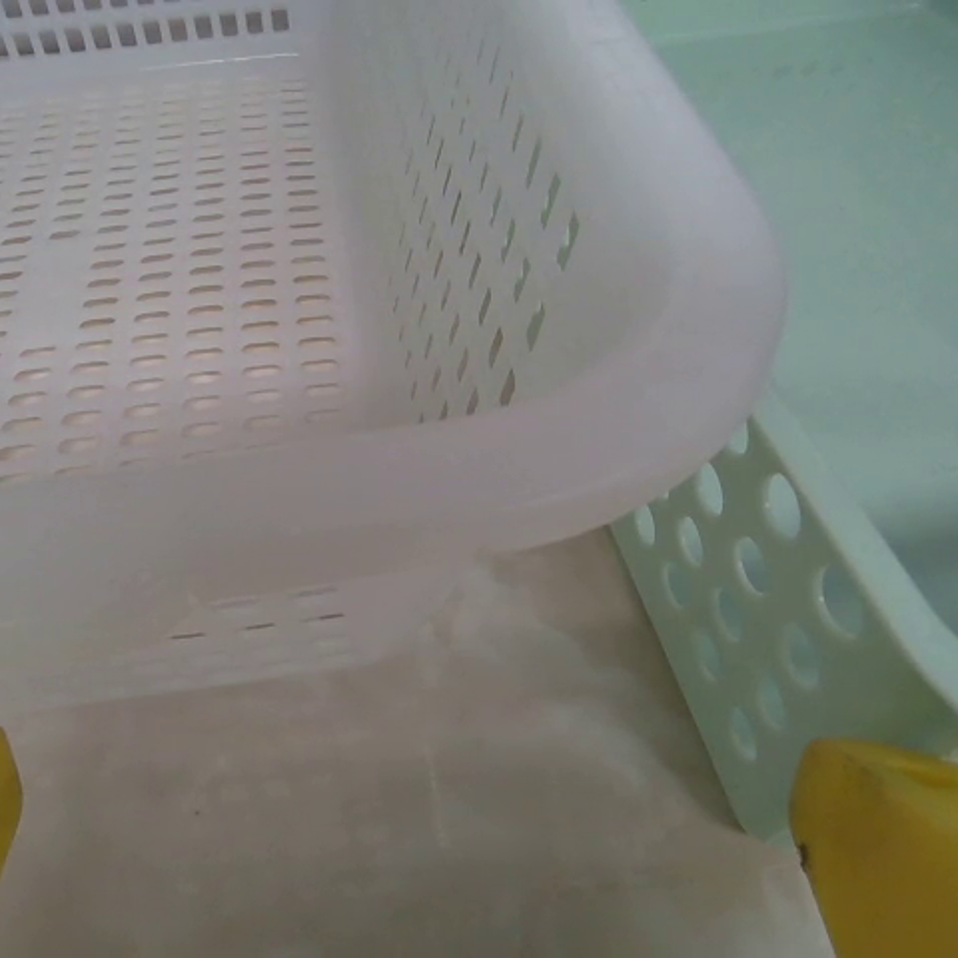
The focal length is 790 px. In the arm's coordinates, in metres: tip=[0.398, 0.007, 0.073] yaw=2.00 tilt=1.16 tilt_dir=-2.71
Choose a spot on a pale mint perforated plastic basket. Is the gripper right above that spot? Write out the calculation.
Pale mint perforated plastic basket: pixel (919, 378)
Where the gripper would land: (407, 895)
Error right in the picture ≈ 0.135 m
Error up in the picture ≈ 0.121 m
Picture right, in the arm's axes = (cos(yaw), sin(yaw)) = (cos(2.00), sin(2.00)) = (-0.416, 0.909)
Picture up, in the arm's axes = (-sin(yaw), cos(yaw)) = (-0.909, -0.416)
Move = error right × picture right + error up × picture up = 0.135 × (-0.416, 0.909) + 0.121 × (-0.909, -0.416) = (-0.166, 0.072) m
Goal = tip + move = (0.398, 0.007) + (-0.166, 0.072) = (0.232, 0.079) m
Distance to move = √((-0.166)² + 0.072²) = 0.181 m
Lined up (within 0.02 m)? 0.181 ≥ 0.02, so no
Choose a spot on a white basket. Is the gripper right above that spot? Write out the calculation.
White basket: pixel (192, 308)
Where the gripper would land: (407, 895)
Error right in the picture ≈ -0.064 m
Error up in the picture ≈ 0.158 m
Picture right, in the arm's axes = (cos(yaw), sin(yaw)) = (cos(2.00), sin(2.00)) = (-0.416, 0.909)
Picture up, in the arm's axes = (-sin(yaw), cos(yaw)) = (-0.909, -0.416)
Move = error right × picture right + error up × picture up = -0.064 × (-0.416, 0.909) + 0.158 × (-0.909, -0.416) = (-0.117, -0.124) m
Goal = tip + move = (0.398, 0.007) + (-0.117, -0.124) = (0.281, -0.117) m
Distance to move = √((-0.117)² + (-0.124)²) = 0.170 m
Lined up (within 0.02 m)? 0.170 ≥ 0.02, so no
